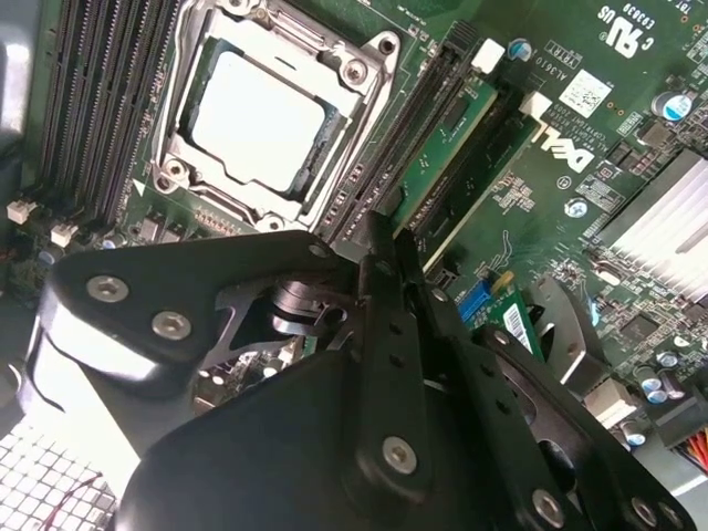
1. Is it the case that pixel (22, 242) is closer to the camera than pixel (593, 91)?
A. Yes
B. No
B. No
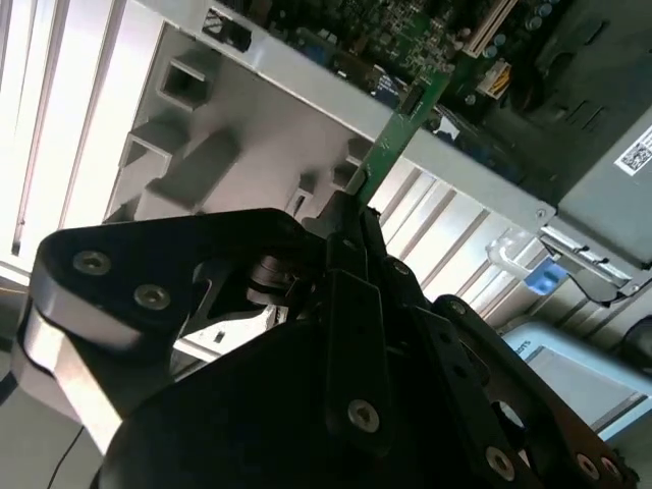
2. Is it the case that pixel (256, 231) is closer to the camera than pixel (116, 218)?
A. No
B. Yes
B. Yes
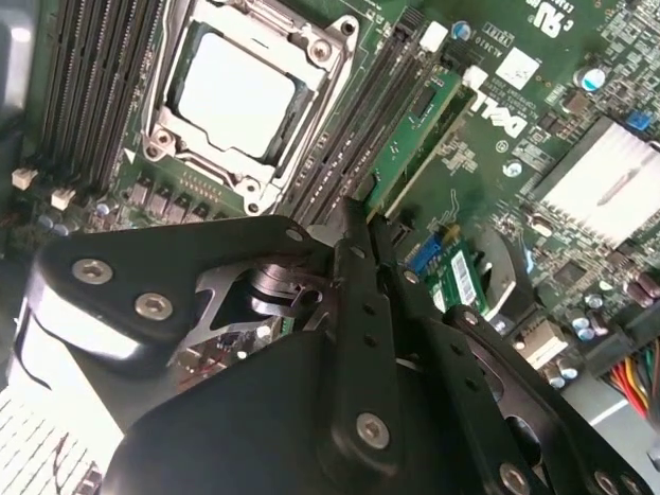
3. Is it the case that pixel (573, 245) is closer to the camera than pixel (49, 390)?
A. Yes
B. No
B. No
